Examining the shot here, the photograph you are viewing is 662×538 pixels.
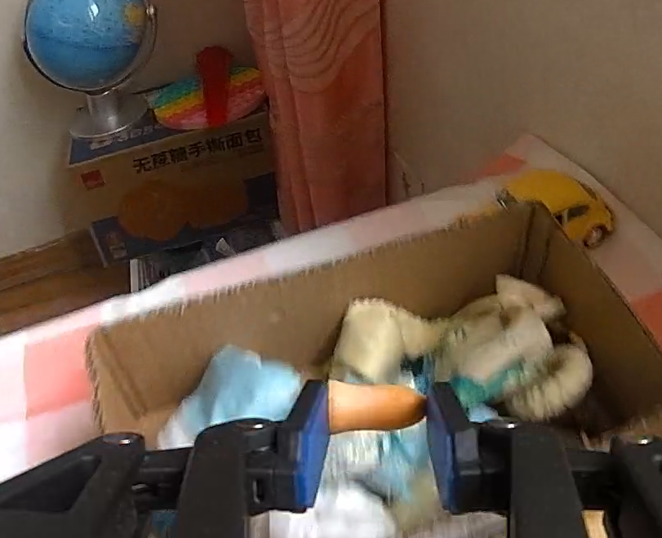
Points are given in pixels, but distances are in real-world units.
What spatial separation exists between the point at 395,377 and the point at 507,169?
0.250 meters

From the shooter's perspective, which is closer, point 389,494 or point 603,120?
point 389,494

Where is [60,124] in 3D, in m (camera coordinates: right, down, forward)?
(-0.516, -0.268, 1.053)

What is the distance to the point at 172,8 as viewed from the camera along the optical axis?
998 millimetres

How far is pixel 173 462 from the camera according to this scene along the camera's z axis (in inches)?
3.79

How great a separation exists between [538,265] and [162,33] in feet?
3.057

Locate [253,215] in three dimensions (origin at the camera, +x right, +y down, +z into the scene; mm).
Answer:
(-133, -91, 1031)

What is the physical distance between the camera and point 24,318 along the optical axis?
1.150 metres

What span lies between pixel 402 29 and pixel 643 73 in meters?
0.404

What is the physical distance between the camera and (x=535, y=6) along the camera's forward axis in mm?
430

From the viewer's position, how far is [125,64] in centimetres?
86.6

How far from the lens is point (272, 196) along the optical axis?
1.019m

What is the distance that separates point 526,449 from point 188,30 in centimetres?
109.0

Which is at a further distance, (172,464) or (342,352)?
(342,352)

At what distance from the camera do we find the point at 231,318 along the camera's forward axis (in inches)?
11.01

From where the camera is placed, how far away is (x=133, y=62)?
881 millimetres

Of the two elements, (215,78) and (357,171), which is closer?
(357,171)

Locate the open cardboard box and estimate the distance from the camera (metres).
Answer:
[612, 312], 0.254 metres
